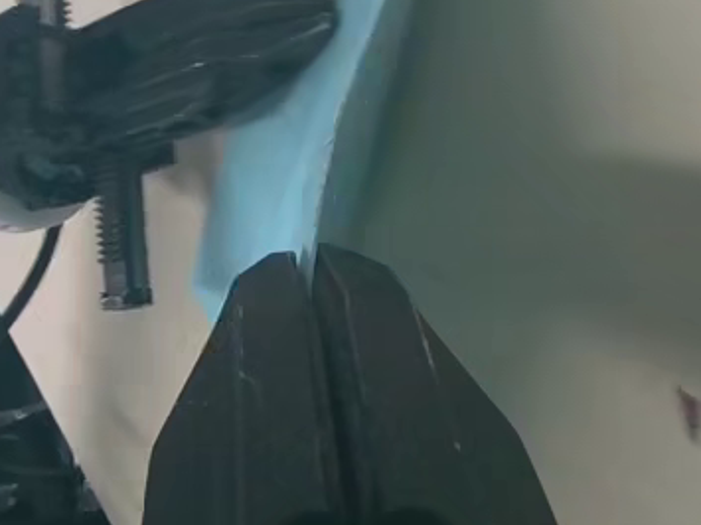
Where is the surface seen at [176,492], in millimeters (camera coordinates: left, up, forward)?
(14, -18, 62)

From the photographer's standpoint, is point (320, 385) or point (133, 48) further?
point (133, 48)

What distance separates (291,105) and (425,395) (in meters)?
0.12

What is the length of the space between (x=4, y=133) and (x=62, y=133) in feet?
0.04

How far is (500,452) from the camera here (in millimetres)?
68

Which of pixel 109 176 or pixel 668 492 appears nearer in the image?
pixel 668 492

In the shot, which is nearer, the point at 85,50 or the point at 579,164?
the point at 579,164

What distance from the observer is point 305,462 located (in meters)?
0.06

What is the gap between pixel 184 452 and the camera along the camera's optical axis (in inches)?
2.55

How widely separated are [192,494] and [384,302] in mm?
28

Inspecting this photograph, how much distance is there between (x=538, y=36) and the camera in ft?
0.42

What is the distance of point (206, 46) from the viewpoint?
0.17 metres

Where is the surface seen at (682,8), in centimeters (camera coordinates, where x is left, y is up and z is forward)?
(-4.5, 3.5, 10.9)

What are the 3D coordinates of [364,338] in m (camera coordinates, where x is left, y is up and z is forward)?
(-0.001, -0.007, 0.074)

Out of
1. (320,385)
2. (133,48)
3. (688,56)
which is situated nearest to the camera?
(320,385)

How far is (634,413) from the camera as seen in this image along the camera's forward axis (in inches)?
4.76

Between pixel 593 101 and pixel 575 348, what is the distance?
3.8cm

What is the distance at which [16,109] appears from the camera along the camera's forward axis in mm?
173

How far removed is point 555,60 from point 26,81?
0.394 ft

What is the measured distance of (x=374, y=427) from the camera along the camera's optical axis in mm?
66

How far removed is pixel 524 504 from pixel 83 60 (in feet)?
0.50

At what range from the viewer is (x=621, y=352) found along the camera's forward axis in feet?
0.40

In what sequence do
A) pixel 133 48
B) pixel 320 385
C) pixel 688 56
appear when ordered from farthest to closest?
pixel 133 48, pixel 688 56, pixel 320 385
